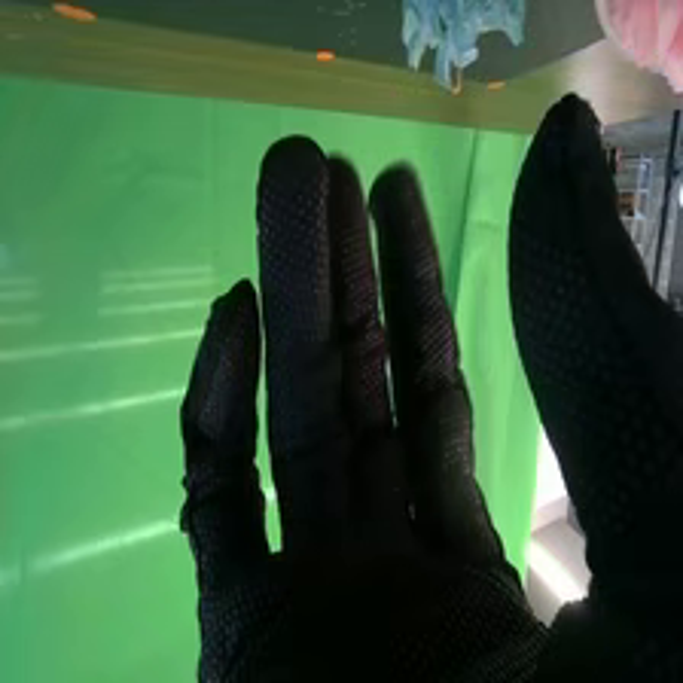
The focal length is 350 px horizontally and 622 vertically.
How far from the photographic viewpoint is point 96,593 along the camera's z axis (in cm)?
38.3

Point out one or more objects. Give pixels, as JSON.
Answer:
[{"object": "pink flower", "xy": [641, 35]}, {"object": "blue flower", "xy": [455, 28]}]

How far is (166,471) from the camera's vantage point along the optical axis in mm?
396
